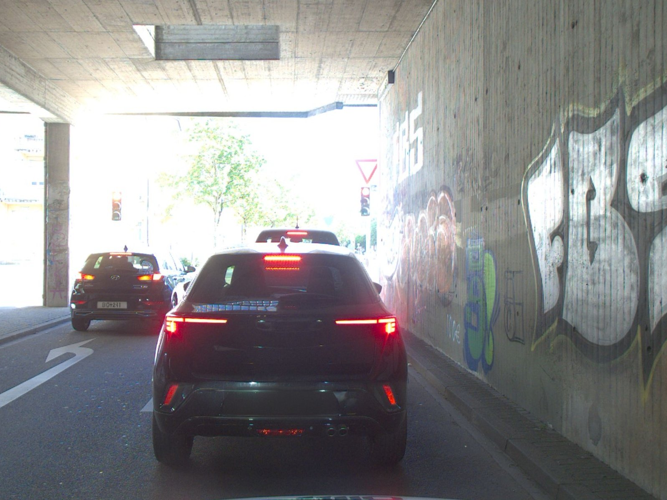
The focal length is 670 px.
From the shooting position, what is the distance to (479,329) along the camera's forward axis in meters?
7.82

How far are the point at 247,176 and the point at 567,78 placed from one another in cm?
5146

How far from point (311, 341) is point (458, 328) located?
15.6 ft

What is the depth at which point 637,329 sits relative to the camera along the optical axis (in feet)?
14.2

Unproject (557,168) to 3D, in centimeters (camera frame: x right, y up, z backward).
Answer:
(184, 64, -560)

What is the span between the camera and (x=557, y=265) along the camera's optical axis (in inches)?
221

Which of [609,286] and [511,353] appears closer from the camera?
[609,286]

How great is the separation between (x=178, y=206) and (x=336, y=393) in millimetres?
53949

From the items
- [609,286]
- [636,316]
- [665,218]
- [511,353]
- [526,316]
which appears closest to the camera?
[665,218]

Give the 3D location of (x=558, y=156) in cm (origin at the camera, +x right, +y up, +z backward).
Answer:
(184, 73, -556)

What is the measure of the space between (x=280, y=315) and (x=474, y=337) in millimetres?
4183

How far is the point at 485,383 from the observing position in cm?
729

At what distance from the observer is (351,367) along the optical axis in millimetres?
4293

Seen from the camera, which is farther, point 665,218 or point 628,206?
point 628,206

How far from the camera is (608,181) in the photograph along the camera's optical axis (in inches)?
187

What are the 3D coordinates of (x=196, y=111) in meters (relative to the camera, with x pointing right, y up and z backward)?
(-3.48, 3.37, -17.02)

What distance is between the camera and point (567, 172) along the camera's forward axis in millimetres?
5383

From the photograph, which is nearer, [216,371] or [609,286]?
[216,371]

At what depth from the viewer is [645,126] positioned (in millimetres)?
4245

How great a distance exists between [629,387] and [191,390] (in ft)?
9.32

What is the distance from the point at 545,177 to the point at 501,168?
123 centimetres

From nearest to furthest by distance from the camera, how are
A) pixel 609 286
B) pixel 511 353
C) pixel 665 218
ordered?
pixel 665 218
pixel 609 286
pixel 511 353

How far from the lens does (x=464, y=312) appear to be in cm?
847
